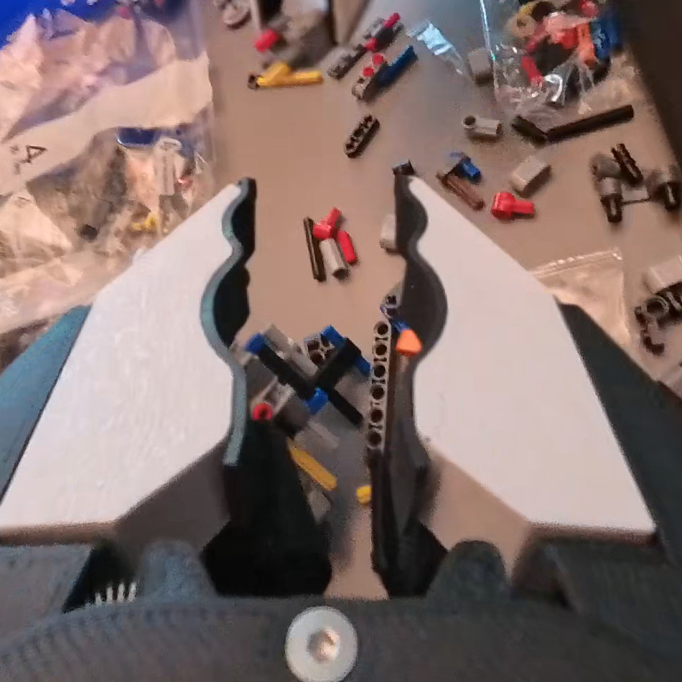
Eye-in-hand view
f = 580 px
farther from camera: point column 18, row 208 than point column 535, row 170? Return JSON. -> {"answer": true}
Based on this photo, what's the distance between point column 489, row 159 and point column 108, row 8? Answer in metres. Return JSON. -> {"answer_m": 0.288}
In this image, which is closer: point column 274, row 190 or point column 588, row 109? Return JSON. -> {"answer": "point column 588, row 109"}
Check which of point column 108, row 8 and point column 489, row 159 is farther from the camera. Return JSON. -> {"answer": "point column 108, row 8"}
